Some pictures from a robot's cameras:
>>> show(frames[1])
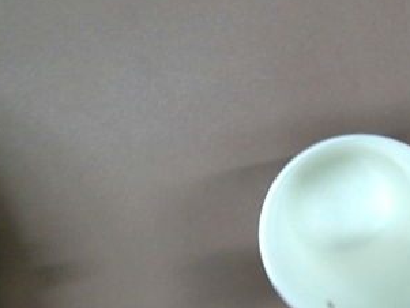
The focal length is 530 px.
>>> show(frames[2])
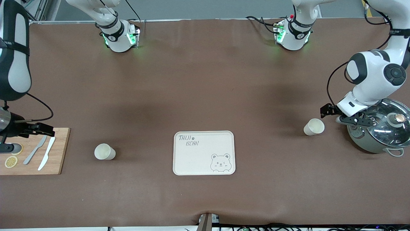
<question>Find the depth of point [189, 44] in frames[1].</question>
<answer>280 millimeters.</answer>
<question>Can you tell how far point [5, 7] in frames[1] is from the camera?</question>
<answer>294 millimeters.</answer>
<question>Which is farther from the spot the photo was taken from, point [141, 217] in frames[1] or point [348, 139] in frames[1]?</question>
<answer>Point [141, 217] in frames[1].</answer>
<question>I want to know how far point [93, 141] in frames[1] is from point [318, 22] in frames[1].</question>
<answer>134 millimeters.</answer>
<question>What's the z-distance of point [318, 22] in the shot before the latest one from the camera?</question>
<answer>268 millimeters.</answer>
